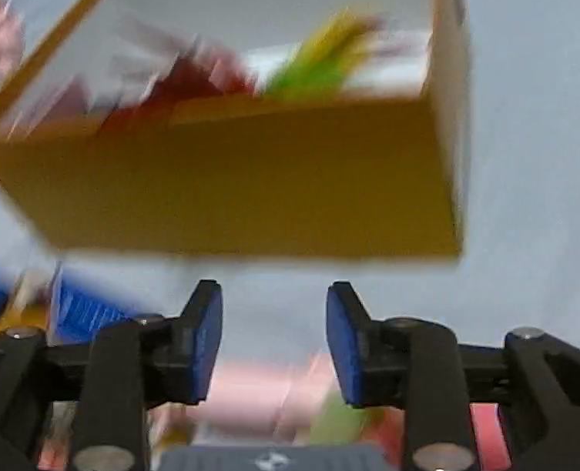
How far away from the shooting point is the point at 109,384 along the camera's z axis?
0.08 m

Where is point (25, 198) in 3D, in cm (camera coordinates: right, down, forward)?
(-17.0, -2.0, 34.5)

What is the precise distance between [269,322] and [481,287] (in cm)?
11.2

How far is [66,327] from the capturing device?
212 mm

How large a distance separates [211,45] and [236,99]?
196 mm

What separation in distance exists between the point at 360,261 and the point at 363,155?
0.08m

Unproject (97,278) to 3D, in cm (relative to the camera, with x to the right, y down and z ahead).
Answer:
(-12.6, 3.0, 36.7)

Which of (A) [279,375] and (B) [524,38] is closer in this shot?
(A) [279,375]

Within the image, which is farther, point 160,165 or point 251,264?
point 251,264

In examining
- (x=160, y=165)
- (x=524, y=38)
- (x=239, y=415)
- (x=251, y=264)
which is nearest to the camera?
(x=239, y=415)

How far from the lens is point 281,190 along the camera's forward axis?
27.4 cm

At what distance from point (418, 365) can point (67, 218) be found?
30.8cm

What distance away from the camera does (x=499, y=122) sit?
0.35 meters

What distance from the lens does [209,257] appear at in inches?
13.50

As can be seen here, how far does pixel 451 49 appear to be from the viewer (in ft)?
0.93

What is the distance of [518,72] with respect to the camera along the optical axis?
373 mm

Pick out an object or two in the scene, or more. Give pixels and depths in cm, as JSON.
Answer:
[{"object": "orange-brown box", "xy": [247, 194], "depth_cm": 28.3}]

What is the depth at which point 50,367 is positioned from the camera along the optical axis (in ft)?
0.30
